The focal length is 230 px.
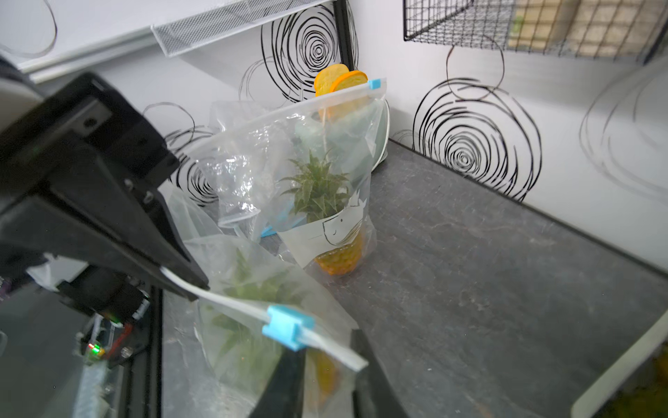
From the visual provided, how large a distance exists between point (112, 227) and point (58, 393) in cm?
54.5

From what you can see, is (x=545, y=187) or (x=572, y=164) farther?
(x=545, y=187)

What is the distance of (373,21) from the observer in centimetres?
62.1

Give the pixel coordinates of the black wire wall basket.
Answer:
[452,21]

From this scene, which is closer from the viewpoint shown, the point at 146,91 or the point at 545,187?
the point at 545,187

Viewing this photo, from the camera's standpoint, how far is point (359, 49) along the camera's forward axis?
2.360ft

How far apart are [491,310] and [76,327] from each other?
78.8 cm

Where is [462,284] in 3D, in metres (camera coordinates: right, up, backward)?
(0.223, -0.118, -0.383)

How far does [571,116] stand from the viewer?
374 mm

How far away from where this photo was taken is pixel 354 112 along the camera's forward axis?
11.32 inches

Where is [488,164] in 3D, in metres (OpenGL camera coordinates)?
(0.366, 0.092, -0.527)

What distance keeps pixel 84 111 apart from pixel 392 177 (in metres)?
0.575

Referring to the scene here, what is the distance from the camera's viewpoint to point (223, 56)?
0.613 metres

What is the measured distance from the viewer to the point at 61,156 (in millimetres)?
100

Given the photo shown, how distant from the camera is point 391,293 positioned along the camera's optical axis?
1.306 ft

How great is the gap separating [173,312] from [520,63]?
0.769 meters

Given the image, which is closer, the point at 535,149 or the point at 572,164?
the point at 572,164

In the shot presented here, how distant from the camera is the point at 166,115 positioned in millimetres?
612
